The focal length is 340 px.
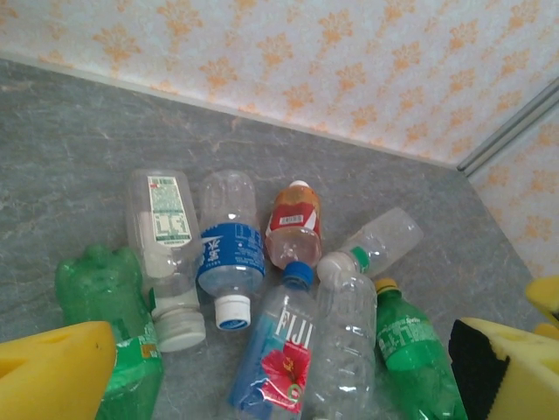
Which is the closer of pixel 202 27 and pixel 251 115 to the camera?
pixel 202 27

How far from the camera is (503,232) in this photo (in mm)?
744

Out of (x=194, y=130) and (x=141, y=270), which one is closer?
(x=141, y=270)

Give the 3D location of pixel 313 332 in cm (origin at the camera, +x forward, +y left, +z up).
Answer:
(30.1, -3.3, -10.7)

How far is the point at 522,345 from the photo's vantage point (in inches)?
2.88

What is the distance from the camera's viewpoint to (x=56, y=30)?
434 mm

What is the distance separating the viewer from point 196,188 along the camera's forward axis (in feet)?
1.357

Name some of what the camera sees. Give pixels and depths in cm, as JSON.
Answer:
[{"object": "Fiji bottle", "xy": [275, 359], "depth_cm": 27.0}]

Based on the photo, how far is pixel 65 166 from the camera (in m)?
0.355

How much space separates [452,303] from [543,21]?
48.5 cm

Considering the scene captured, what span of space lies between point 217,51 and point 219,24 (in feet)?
0.122

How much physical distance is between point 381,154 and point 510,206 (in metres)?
0.328

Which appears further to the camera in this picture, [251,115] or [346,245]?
[251,115]

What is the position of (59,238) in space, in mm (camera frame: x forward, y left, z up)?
(309, 195, -25)

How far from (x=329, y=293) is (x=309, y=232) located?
0.064 metres

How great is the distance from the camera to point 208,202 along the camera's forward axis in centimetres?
34.9

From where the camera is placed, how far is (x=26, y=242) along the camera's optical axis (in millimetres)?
295

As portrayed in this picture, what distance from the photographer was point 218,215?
0.332m
